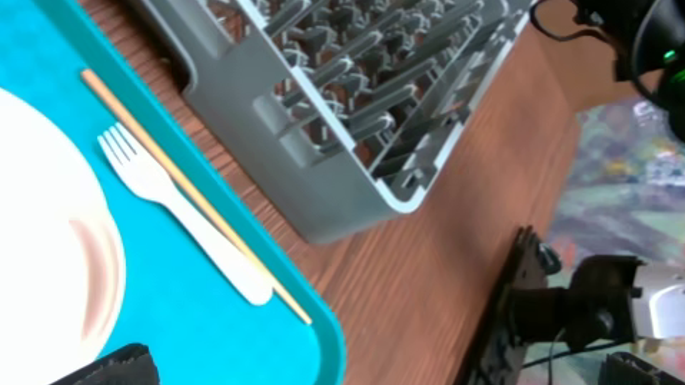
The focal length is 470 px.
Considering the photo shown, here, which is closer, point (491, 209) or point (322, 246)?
point (322, 246)

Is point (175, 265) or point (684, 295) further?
point (684, 295)

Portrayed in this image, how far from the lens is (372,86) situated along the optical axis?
0.484 meters

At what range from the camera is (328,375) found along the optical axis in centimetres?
36.8

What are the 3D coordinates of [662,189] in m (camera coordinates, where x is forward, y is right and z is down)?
(0.872, 0.637, -0.006)

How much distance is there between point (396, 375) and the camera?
0.428m

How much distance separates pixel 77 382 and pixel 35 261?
0.212m

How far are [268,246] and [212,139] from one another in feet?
0.306

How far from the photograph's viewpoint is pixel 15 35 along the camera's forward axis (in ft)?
0.971

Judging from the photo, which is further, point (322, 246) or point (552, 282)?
point (552, 282)

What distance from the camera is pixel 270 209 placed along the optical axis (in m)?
0.385

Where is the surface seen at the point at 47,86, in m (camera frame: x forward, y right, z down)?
(0.299, -0.180, -0.065)

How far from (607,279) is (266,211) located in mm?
342

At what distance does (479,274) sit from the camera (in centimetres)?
55.5

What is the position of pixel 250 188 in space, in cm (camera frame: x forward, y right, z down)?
(37.9, -7.2, -0.3)

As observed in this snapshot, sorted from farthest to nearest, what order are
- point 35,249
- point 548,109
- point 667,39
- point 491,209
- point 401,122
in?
1. point 548,109
2. point 491,209
3. point 401,122
4. point 667,39
5. point 35,249

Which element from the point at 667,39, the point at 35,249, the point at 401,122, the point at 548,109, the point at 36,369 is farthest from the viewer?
the point at 548,109

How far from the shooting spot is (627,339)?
43.6cm

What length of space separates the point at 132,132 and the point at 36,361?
152mm

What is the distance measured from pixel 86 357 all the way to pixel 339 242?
230 millimetres

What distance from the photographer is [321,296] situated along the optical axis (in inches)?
15.59

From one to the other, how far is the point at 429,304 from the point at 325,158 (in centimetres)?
22.9

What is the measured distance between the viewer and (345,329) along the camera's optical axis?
15.86 inches
